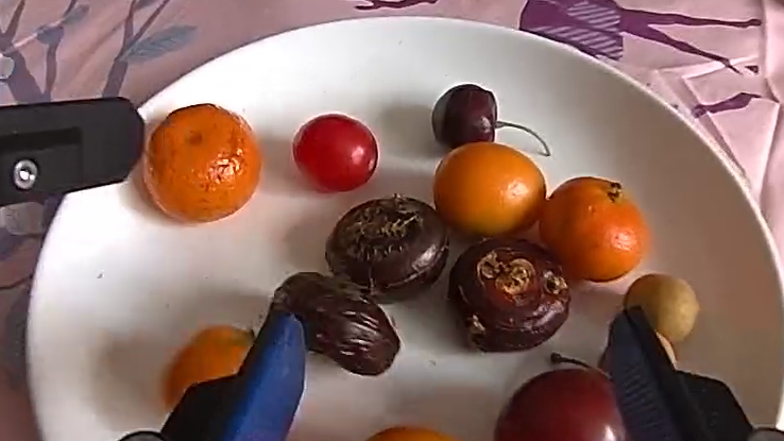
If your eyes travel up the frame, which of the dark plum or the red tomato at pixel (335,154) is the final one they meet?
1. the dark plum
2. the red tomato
2. the red tomato
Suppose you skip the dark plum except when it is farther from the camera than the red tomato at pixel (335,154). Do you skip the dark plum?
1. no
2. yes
2. yes
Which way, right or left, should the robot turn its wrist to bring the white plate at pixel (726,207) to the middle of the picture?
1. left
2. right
2. right
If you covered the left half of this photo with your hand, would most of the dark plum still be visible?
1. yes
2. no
1. yes
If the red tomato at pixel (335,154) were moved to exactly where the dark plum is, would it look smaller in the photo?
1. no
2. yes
1. no
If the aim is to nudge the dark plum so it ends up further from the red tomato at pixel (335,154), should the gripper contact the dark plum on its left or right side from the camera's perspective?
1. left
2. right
1. left
